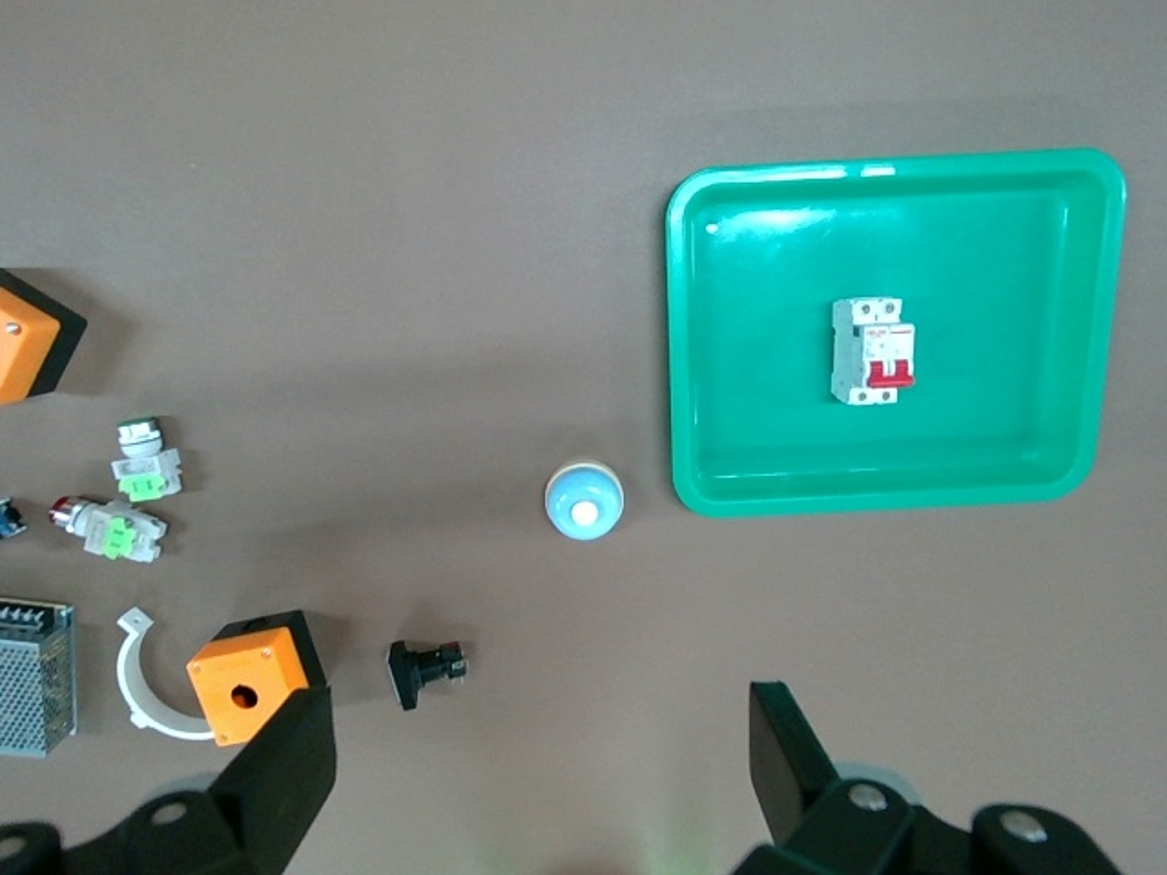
The width across the green tray works out to 33.1 centimeters.
The green tray sits 53.5 centimeters from the camera.
The white curved clip lies at roughly 61.2 centimeters from the camera.
Straight-line distance, the white curved clip at (148, 711) to the green tray at (998, 247): 80.2 centimeters.
